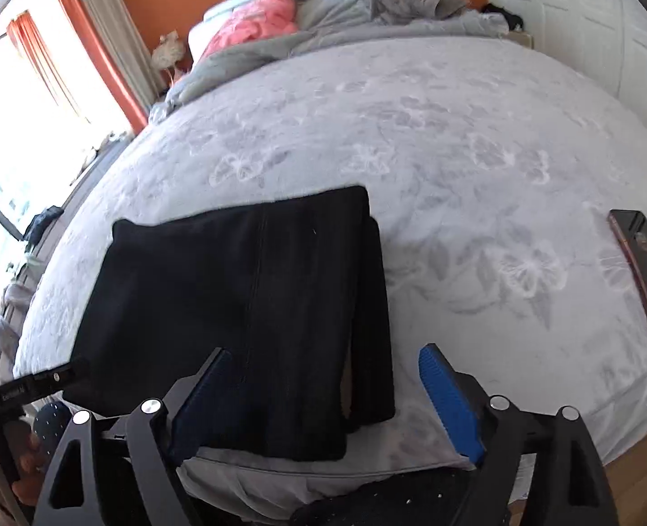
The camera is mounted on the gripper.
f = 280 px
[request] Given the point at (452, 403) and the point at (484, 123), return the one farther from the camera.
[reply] The point at (484, 123) is more distant.
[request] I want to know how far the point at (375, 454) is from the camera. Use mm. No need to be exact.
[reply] That's 138 mm.
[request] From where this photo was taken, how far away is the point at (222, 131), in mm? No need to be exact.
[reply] Estimated at 513 mm.
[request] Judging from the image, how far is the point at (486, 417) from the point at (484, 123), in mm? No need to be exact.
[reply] Close to 396 mm.
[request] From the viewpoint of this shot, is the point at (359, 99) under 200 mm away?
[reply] no
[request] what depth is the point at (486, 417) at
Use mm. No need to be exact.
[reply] That's 62 mm.
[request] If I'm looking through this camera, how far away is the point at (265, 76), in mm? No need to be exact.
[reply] 768 mm or so.
